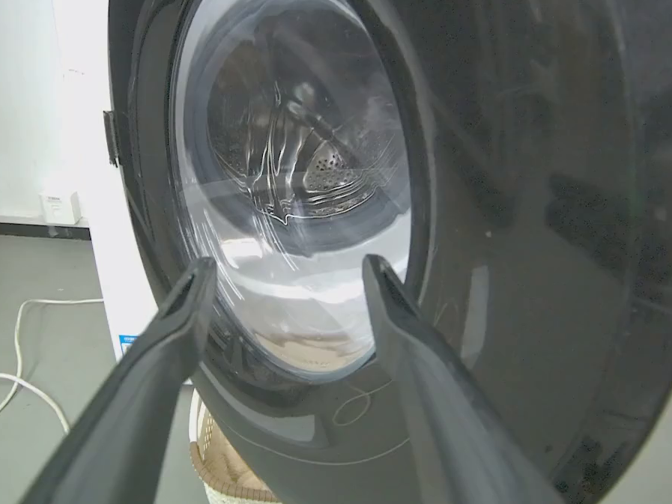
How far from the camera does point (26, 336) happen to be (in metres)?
0.707

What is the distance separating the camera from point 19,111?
33.83 inches

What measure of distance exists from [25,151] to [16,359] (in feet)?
1.972

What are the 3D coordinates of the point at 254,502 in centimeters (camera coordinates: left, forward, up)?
(9.1, 40.2, -28.0)

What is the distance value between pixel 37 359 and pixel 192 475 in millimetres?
412

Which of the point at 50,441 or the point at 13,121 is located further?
the point at 13,121

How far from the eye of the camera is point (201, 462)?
41.0 centimetres

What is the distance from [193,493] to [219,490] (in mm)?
168

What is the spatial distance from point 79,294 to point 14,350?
0.194m

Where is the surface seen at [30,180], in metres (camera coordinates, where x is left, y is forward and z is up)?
(0.878, 0.955, 0.205)

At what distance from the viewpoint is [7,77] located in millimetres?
815

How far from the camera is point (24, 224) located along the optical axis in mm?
1018

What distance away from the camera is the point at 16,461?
498mm

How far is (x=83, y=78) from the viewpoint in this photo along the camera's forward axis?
1.238 ft

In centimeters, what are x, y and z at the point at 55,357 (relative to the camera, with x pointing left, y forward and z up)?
(55.7, 67.1, -21.1)

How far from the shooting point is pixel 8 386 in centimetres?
60.2

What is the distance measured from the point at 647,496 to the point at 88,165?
993 millimetres

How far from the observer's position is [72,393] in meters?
0.612

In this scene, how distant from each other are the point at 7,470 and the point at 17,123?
2.812 ft
